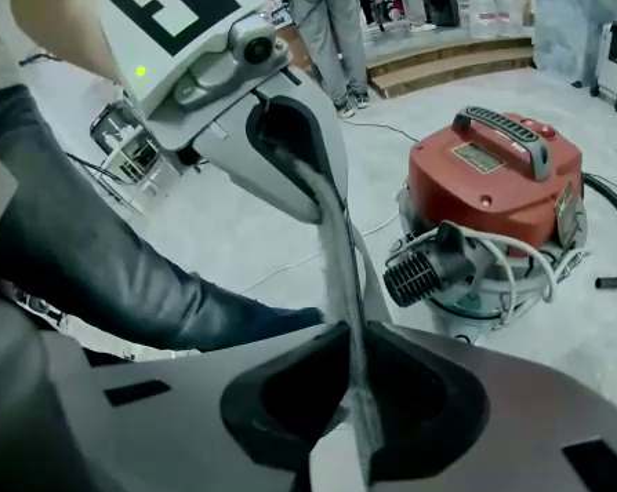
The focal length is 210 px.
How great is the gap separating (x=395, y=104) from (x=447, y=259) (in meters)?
1.444

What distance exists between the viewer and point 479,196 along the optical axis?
159mm

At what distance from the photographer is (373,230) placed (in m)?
0.735

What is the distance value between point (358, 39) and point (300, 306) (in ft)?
4.984

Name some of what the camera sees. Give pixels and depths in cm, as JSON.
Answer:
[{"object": "vacuum", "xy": [500, 197], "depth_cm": 14.7}]

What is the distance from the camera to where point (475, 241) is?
0.173 m

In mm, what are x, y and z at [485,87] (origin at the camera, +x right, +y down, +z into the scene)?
(1158, -1090, 832)

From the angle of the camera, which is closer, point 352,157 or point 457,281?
point 457,281

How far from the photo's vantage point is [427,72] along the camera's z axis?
3.466ft

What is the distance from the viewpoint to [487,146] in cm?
18.1

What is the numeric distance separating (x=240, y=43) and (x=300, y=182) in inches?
3.55

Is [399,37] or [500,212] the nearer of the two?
[500,212]

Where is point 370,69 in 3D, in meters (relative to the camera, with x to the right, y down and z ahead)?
(0.439, -1.450, 1.289)

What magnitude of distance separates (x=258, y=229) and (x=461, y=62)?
6.389ft

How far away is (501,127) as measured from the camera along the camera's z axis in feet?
0.465

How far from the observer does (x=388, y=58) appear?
126.6 centimetres

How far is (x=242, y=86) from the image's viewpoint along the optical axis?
0.107 metres
